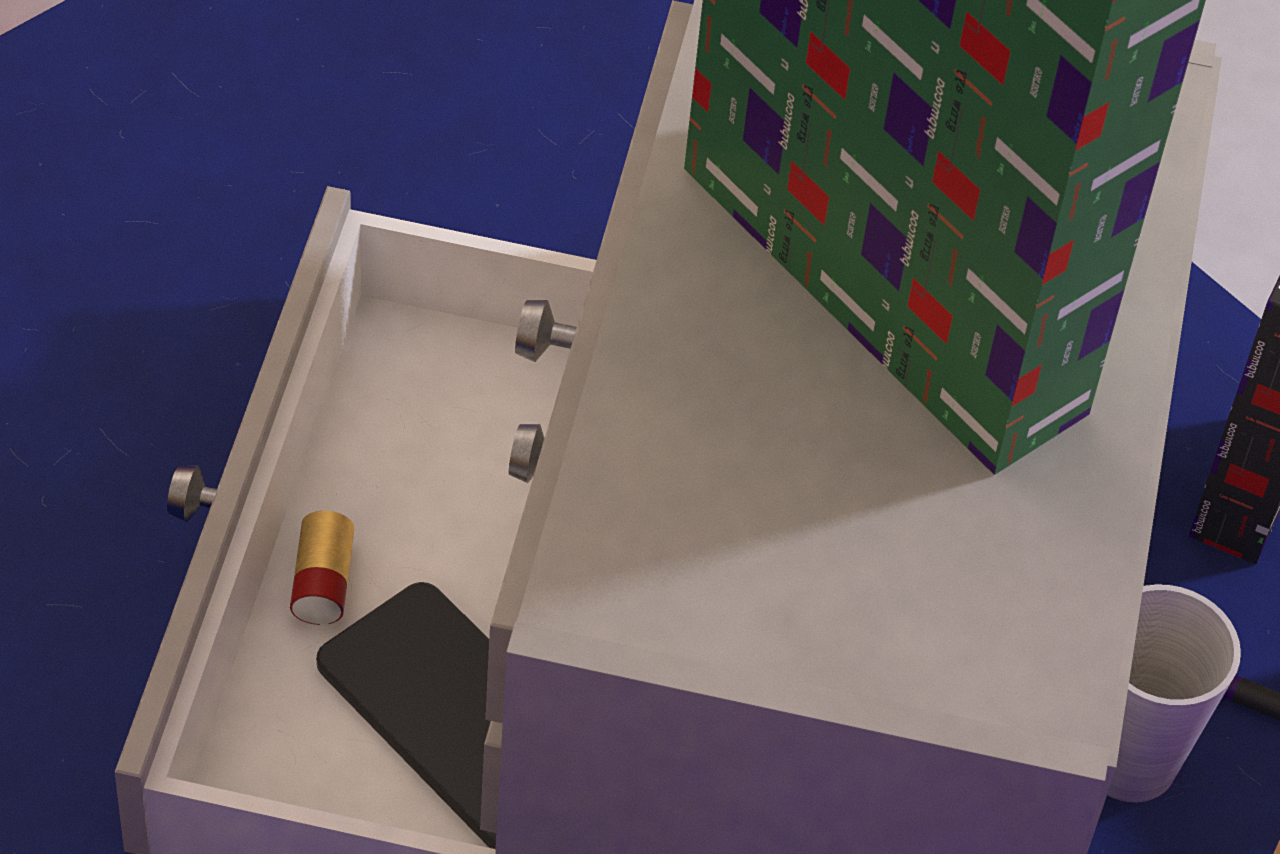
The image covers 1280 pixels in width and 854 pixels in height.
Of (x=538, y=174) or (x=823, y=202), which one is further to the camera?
(x=538, y=174)

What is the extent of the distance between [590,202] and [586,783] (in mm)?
525

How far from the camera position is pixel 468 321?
1.738 metres

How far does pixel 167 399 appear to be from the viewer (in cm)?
171.7

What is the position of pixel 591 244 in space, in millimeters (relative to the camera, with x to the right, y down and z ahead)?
(-26, -98, 1797)

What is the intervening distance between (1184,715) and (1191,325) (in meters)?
0.322

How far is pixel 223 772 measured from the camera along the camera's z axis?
5.141ft

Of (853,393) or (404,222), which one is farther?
(404,222)

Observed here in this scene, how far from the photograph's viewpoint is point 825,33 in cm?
130.6

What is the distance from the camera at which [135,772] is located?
148.3 centimetres

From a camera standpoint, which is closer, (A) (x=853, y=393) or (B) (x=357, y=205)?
(A) (x=853, y=393)

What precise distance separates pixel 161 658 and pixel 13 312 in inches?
11.79

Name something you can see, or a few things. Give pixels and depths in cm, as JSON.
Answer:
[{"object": "cup", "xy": [1171, 667], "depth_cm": 159.5}]

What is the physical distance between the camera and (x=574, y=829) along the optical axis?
139.4 centimetres

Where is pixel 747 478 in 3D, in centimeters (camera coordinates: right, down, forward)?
(4.3, 2.1, 135.7)

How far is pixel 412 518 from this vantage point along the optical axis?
65.38 inches

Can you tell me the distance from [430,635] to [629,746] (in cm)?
29.4

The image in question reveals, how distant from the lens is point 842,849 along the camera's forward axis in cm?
136.1
